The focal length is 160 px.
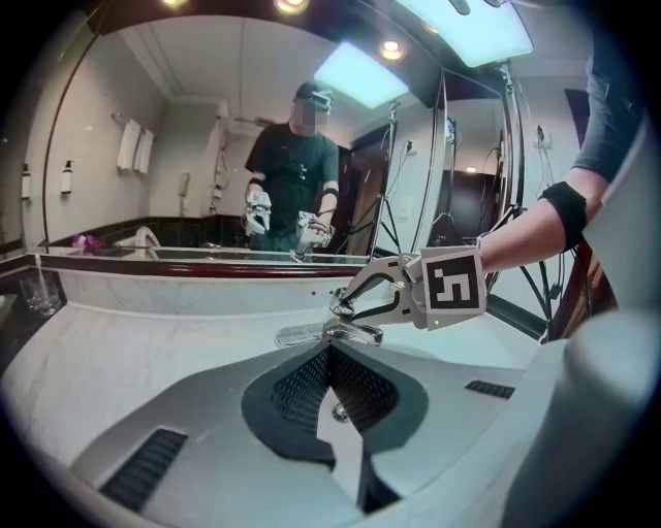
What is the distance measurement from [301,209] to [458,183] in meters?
0.930

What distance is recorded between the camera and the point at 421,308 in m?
0.172

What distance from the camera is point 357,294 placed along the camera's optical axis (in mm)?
246

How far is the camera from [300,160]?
775 mm

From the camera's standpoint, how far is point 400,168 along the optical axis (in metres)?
0.967

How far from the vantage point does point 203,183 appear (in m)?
1.201

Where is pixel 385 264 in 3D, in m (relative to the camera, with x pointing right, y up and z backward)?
(0.084, -0.004, -0.217)

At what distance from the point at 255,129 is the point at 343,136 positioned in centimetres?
106.5

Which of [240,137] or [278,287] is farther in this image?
[240,137]

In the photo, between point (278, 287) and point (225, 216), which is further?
point (225, 216)

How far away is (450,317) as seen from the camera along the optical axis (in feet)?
0.421

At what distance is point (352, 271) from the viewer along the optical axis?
436mm

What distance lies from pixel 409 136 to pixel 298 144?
0.823m

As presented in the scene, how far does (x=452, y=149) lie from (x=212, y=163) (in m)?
2.012

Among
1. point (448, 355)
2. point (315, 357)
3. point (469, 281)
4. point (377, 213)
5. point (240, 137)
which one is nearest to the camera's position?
point (315, 357)

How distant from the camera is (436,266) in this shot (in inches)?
5.62

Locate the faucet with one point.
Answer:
(328,333)

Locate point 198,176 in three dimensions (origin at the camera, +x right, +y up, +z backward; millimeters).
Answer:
(-1255, 827, -1142)
